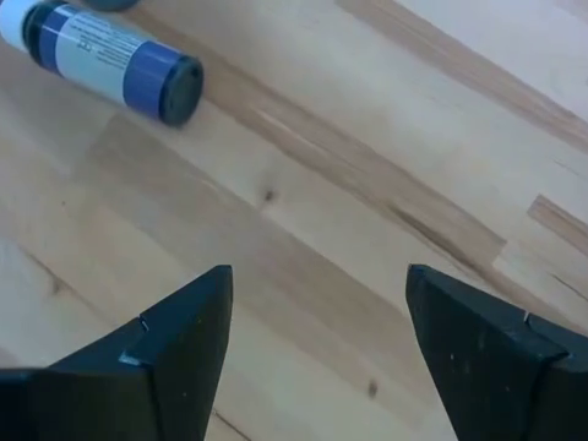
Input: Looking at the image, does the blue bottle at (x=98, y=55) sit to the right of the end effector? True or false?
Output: False
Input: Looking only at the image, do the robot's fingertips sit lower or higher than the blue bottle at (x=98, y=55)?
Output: Lower
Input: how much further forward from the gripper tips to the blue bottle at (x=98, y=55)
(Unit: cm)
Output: 9.8 cm
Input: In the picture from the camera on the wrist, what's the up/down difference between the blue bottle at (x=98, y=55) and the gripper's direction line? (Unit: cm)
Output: 6.3 cm up
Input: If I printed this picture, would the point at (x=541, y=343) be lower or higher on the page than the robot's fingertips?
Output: Lower
